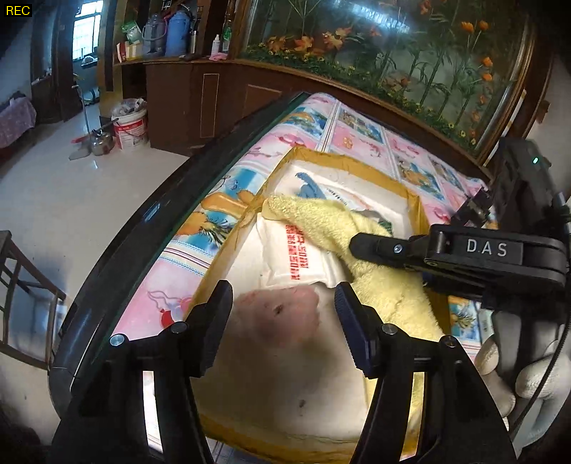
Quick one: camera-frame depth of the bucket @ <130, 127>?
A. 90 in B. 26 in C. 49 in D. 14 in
C
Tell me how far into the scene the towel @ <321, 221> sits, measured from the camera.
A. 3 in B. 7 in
B
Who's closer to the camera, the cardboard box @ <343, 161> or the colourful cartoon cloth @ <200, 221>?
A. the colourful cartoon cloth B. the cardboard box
A
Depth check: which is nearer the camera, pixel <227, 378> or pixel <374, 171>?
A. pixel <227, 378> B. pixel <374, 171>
A
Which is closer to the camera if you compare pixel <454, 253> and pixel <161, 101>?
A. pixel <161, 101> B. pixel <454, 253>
B
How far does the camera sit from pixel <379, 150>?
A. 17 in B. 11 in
A
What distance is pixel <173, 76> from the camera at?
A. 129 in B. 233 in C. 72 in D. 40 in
D
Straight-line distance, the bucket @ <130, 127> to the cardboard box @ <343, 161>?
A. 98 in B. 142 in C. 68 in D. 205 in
C
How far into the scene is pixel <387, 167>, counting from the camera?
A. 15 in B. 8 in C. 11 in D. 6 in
A
